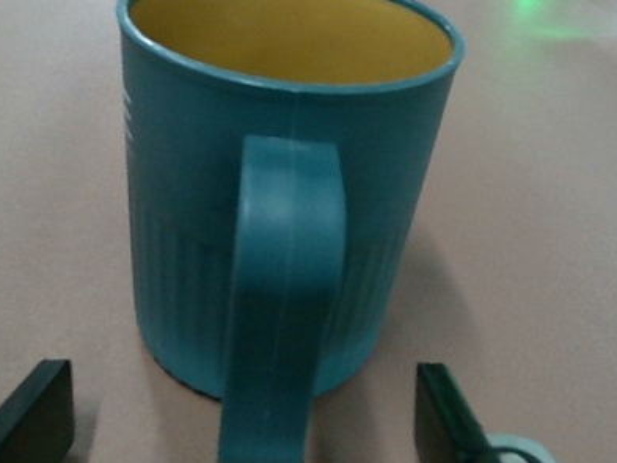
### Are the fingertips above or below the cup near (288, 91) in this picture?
In the picture, the fingertips are below the cup near (288, 91).

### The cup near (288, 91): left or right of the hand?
Right, judging by the image.

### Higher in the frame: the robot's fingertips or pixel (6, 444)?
The robot's fingertips are higher in the frame.

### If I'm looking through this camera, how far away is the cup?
The depth is 0.110m.

